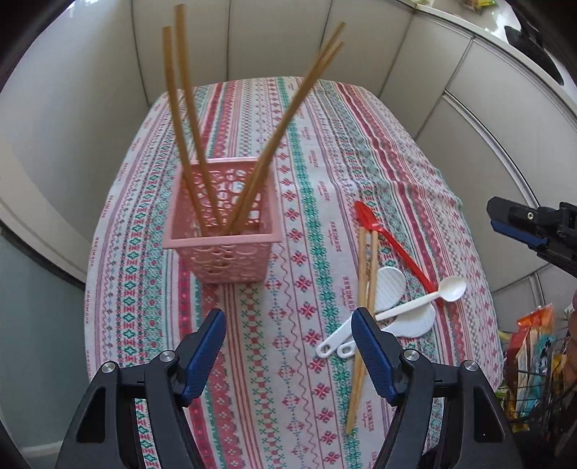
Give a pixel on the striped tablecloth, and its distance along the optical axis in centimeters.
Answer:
(289, 379), 19.0 centimeters

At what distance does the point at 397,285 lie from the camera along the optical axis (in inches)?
9.59

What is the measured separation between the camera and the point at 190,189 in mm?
154

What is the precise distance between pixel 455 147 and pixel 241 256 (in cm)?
89.4

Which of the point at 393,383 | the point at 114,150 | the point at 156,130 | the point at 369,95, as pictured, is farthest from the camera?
the point at 114,150

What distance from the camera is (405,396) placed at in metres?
0.053

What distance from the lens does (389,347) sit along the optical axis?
0.257ft

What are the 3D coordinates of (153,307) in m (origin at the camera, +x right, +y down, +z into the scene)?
(-0.141, 0.056, 0.195)

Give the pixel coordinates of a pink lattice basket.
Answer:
[220,231]

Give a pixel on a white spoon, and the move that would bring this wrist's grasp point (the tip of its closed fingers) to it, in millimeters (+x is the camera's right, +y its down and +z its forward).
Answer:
(433, 296), offset (181, 19, 104)

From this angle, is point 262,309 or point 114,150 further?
point 114,150

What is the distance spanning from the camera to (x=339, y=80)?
83.4 cm

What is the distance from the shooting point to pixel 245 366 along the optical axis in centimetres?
18.9

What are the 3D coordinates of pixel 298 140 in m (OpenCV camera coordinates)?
(0.014, -0.187, 0.337)

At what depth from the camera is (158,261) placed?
21.5 centimetres

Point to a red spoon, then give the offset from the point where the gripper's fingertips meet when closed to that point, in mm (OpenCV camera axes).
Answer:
(393,242), offset (133, -49, 132)

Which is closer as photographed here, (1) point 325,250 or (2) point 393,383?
(2) point 393,383

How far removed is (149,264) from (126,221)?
3.02 inches

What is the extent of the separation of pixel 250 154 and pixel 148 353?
29.5 centimetres

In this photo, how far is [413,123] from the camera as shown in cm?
77.4

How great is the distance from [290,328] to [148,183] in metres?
0.273
